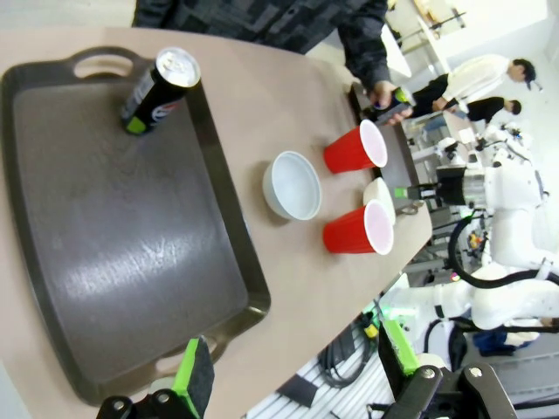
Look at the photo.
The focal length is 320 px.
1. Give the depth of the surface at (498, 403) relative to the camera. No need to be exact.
Roughly 6 centimeters
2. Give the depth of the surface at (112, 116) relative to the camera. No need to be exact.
Roughly 36 centimeters
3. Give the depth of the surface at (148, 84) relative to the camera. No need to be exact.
Roughly 30 centimeters
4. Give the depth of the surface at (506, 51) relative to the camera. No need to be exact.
Roughly 351 centimeters
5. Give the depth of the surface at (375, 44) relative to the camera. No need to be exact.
Roughly 69 centimeters
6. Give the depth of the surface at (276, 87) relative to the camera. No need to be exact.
Roughly 62 centimeters
